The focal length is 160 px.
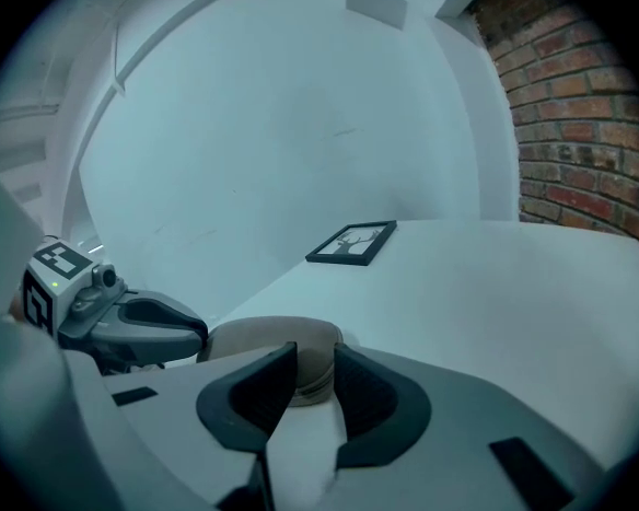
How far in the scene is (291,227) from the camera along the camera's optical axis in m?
0.636

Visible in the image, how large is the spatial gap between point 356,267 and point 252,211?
20.01 inches

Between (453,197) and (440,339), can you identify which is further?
(453,197)

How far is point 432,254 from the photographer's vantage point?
0.823 feet

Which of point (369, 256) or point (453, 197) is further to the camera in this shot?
point (453, 197)

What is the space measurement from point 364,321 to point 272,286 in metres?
0.213

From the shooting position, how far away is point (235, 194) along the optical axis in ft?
1.959

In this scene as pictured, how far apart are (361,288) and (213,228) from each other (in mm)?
705

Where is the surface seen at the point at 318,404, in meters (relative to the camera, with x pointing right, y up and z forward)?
(0.000, -0.126, 0.111)

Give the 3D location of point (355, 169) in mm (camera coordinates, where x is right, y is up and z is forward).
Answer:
(125, 301, 536)

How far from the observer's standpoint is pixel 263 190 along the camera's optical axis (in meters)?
0.587

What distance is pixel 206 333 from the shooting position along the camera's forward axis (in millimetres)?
137

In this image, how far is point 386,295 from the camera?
0.679 ft

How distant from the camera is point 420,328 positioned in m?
0.146

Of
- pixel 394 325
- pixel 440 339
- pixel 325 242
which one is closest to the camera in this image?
pixel 440 339

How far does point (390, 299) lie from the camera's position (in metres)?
0.200

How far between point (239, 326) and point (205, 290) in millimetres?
907

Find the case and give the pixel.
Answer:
(275, 338)
